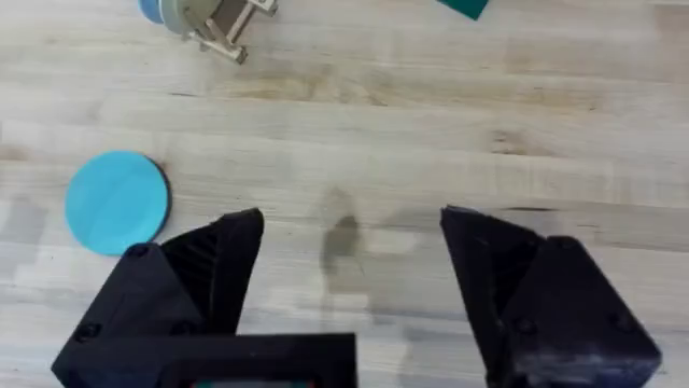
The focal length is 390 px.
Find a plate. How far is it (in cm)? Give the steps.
Position in the image: (116, 202)
Endpoints: (68, 224), (166, 177)
Apparent span = √((166 − 68)² + (224 − 177)²) = 109 px
Physical span ≈ 12.0 cm
Distance from the camera = focal length × physical span / apparent span = 390 × 12.0 / 109 = 42.9 cm
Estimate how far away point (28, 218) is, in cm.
44.4
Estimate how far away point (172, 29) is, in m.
0.40
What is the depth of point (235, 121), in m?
0.45
